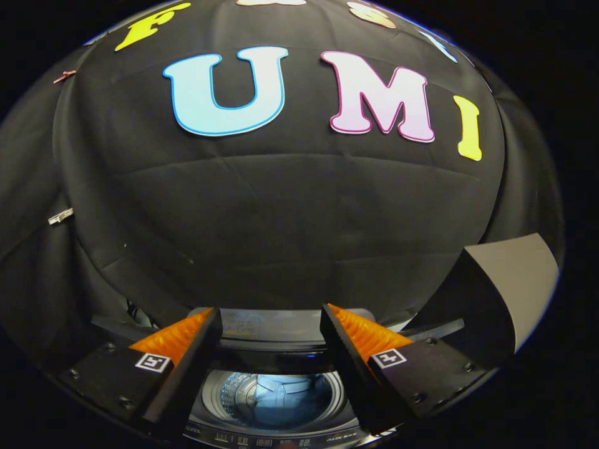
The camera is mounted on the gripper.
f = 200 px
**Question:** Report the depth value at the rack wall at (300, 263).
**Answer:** I can't see the rack wall here.

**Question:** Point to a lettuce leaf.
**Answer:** I can't find the lettuce leaf in this picture.

**Question:** Guess how far pixel (355, 154) is from the lens.
**Answer:** about 520 mm

**Question:** Depth reading at pixel (360, 246)?
**Answer:** about 667 mm

